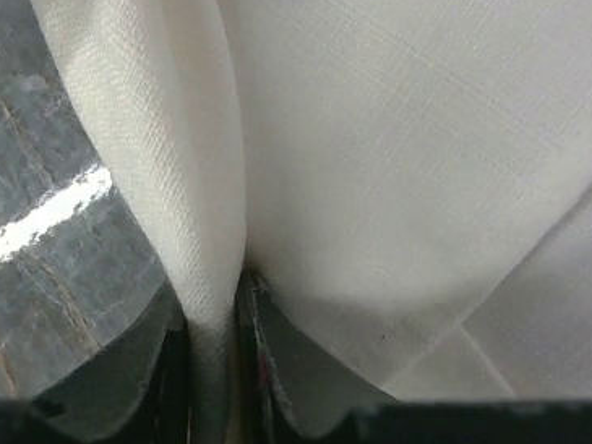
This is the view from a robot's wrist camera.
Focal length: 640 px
Input: what is distance between point (399,172) and point (150,177)
[A] 4.8 centimetres [B] 0.5 centimetres [C] 1.1 centimetres [D] 2.3 centimetres
Output: A
Input: What distance is point (485,65) from the camera at?
[A] 11.8 centimetres [B] 2.7 centimetres [C] 4.4 centimetres [D] 7.2 centimetres
Output: A
Input: Estimate how far from the lens point (578,18) is.
[A] 34.0 centimetres [B] 19.6 centimetres [C] 59.3 centimetres [D] 11.2 centimetres
Output: D
Input: At what distance from the camera does point (424,358) appear?
[A] 8.6 centimetres [B] 13.3 centimetres [C] 20.8 centimetres [D] 32.5 centimetres
Output: B
Input: What's the camera's distance to point (399,172)?
[A] 21.2 centimetres [B] 12.7 centimetres
Output: B
